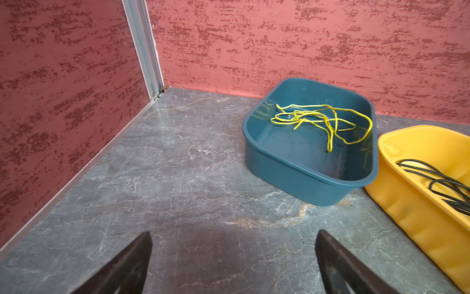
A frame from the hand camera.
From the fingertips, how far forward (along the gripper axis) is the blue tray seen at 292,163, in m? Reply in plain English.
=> Measured along the approach axis, the fingertips are short of the blue tray seen at 292,163 by 0.092m.
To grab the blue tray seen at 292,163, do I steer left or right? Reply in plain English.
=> Measured against the claw, the blue tray seen at 292,163 lies right.
